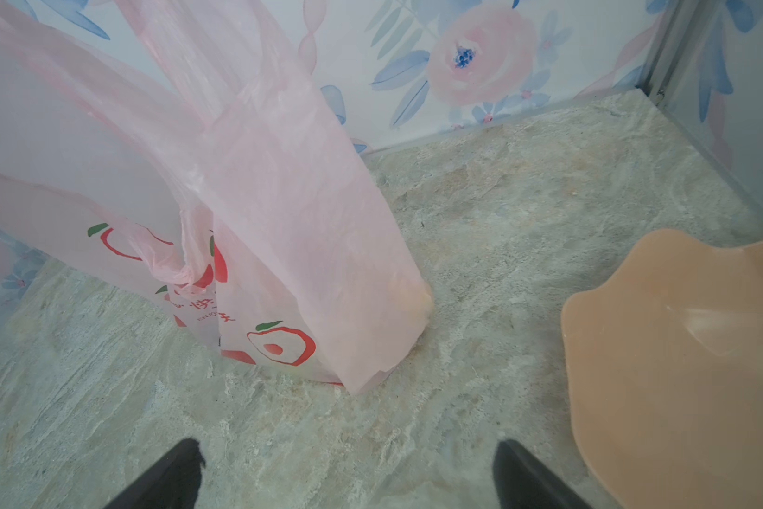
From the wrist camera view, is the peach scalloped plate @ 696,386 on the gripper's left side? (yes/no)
No.
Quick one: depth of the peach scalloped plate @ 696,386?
About 24.8 cm.
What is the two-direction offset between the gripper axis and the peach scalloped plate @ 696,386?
Right: 28.1 cm, down: 9.5 cm.
